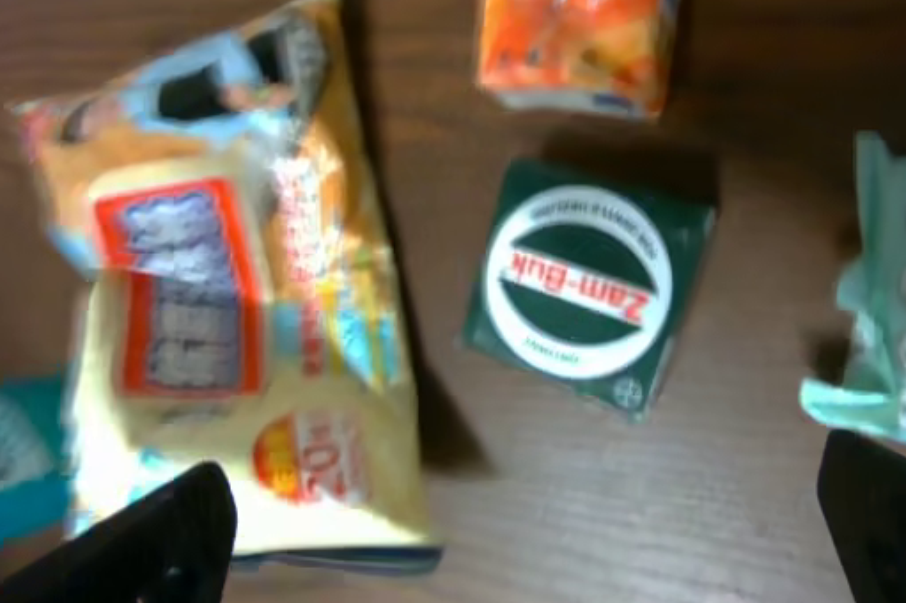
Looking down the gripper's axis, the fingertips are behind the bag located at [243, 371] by 9.2 centimetres.
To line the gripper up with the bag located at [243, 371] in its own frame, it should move 9.0 centimetres left and 3.5 centimetres down.
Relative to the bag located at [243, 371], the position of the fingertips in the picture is lower.
